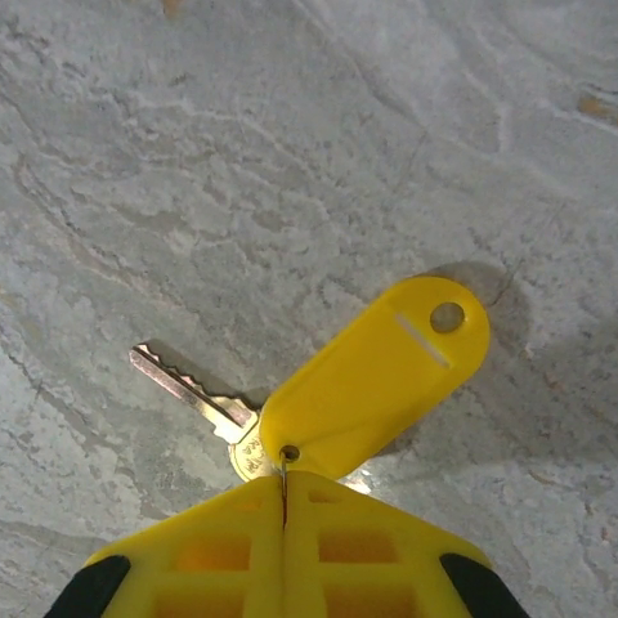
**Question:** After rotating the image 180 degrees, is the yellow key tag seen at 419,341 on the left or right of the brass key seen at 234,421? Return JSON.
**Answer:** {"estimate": "left"}

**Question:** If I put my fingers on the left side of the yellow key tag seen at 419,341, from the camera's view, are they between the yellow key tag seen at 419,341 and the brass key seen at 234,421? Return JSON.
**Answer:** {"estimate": "yes"}

